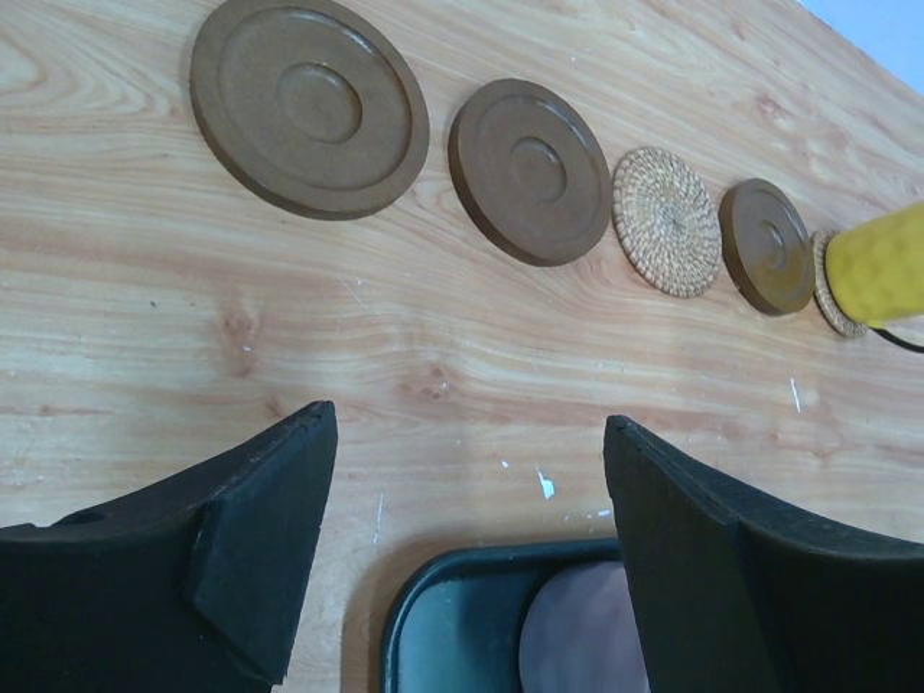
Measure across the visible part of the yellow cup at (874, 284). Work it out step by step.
True span ≈ 8.8 cm
Edges: (874, 220), (874, 327)
Span in the image = 327 - 220 = 107 px
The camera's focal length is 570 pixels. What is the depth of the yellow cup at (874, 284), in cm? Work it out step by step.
Distance = focal length × true span / span in the image = 570 × 8.8 / 107 = 46.9 cm
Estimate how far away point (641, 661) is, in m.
0.201
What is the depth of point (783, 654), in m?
0.065
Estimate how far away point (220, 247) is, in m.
0.232
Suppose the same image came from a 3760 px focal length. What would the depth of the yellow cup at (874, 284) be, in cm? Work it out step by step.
Distance = focal length × true span / span in the image = 3760 × 8.8 / 107 = 309.2 cm
